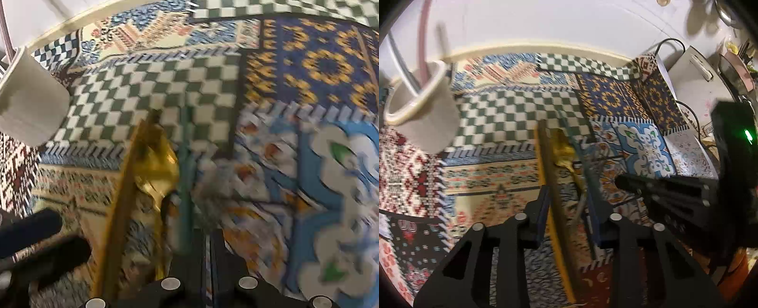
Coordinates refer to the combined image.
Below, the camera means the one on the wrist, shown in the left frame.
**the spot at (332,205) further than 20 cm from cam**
No.

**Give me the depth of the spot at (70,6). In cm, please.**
27.0 cm.

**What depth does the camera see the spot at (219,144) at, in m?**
0.162 m.

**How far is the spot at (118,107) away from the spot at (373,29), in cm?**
27.5 cm.

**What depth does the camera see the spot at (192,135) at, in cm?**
17.3 cm.

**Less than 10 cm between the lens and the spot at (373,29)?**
No.

